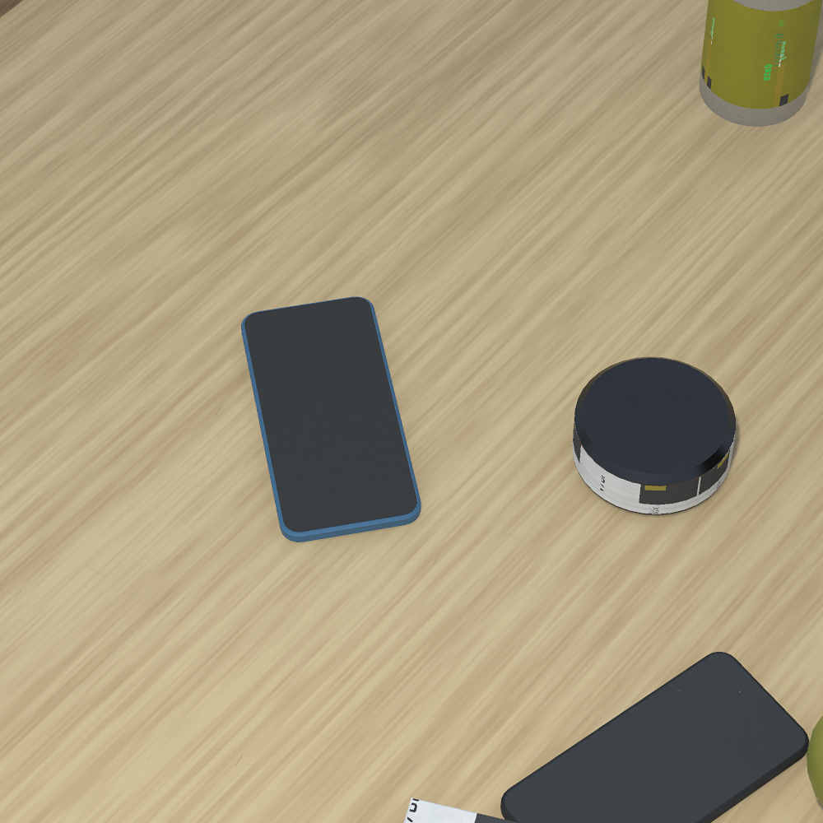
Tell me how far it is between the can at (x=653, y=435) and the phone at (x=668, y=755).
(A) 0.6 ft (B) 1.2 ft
(A)

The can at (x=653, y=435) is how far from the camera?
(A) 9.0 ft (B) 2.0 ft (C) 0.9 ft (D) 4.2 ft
(D)

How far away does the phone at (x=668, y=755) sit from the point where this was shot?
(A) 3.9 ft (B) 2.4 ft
(A)

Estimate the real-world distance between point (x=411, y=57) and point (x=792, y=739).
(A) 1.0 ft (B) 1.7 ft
(B)

